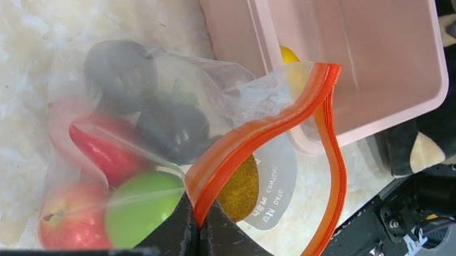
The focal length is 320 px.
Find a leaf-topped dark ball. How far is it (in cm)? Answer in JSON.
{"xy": [121, 67], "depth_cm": 35.2}
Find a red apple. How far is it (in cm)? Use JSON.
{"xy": [81, 230], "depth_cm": 26.8}
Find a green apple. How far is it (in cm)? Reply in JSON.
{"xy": [146, 199], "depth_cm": 26.3}
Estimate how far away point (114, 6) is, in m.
0.352
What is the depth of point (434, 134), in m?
0.420
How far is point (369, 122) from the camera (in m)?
0.299
